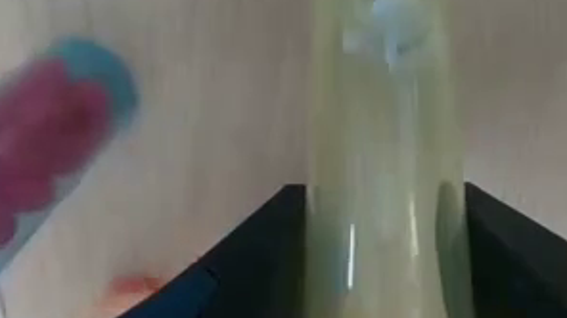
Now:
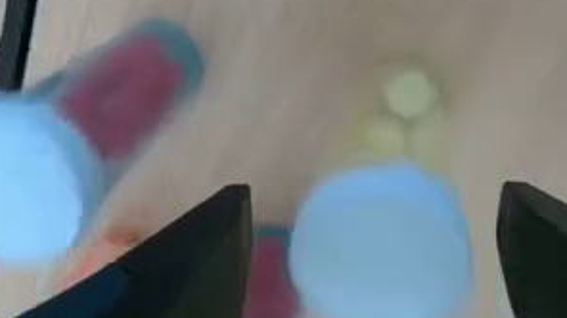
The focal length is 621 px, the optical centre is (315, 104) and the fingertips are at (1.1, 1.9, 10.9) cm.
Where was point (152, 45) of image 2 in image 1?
[56, 69]
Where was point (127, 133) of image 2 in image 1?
[41, 179]
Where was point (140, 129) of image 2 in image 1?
[60, 170]
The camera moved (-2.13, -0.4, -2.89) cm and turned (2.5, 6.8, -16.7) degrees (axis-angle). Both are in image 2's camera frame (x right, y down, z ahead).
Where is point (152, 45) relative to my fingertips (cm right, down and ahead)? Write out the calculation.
Match in image 1: (56, 69)
Lens distortion: small
Corrected for the turn = (56, 69) rotated by (-2.5, -6.8, 16.7) degrees = (-14, 7)
Shift in x = -14 - 152 = -166 px
Pixels from centre = -14 - 315 = -329 px
Depth = (focal length × move right - pixels from centre × move ahead) / shift = (621 × (-2.13) - (-329) × (-2.89)) / (-166) = (-1322.73 - 950.81) / (-166) = -2273.54 / (-166) = 13.7 cm
Right of the camera = (x - centre x) × depth / focal length = (152 - 315) × 13.7 / 621 = -3.6 cm
Down from the camera = (y - centre y) × depth / focal length = (45 - 104) × 13.7 / 621 = -1.3 cm
Offset = (right, down, depth) - fingertips = (-3.6, -1.3, 13.7) - (1.1, 1.9, 10.9) = (-4.7, -3.2, 2.8) cm
Between the fingers? no
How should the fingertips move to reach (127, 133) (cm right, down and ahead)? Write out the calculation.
Match in image 1: (41, 179)
Lens distortion: small
Corrected for the turn = (41, 179) rotated by (-2.5, -6.8, 16.7) degrees = (-68, 113)
Shift in x = -68 - 127 = -195 px
Pixels from centre = -68 - 315 = -383 px
Depth = (focal length × move right - pixels from centre × move ahead) / shift = (621 × (-2.13) - (-383) × (-2.89)) / (-195) = (-1322.73 - 1106.87) / (-195) = -2429.6 / (-195) = 12.5 cm
Right of the camera = (x - centre x) × depth / focal length = (127 - 315) × 12.5 / 621 = -3.8 cm
Down from the camera = (y - centre y) × depth / focal length = (133 - 104) × 12.5 / 621 = 0.6 cm
Offset = (right, down, depth) - fingertips = (-3.8, 0.6, 12.5) - (1.1, 1.9, 10.9) = (-4.9, -1.3, 1.6) cm
Between the fingers? no
